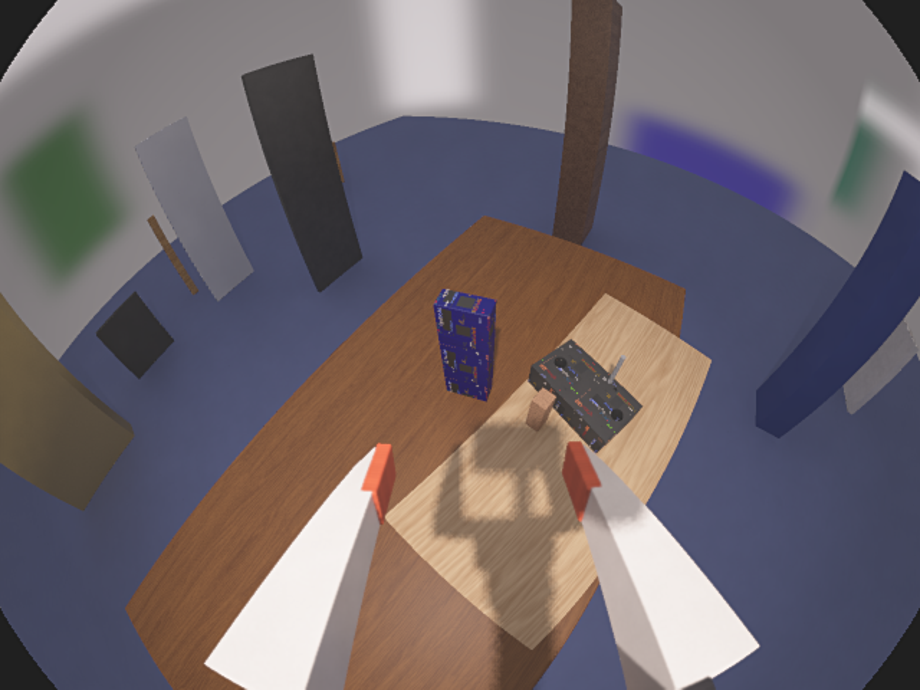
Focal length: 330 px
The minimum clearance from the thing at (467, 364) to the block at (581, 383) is 6cm.
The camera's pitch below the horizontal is 51°.
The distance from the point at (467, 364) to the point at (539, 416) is 13cm.
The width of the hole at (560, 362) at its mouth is 2cm.
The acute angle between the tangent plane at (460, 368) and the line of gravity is 0°.
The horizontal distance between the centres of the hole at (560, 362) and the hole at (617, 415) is 13cm.
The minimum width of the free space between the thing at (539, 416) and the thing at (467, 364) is 8cm.
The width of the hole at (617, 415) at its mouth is 2cm.
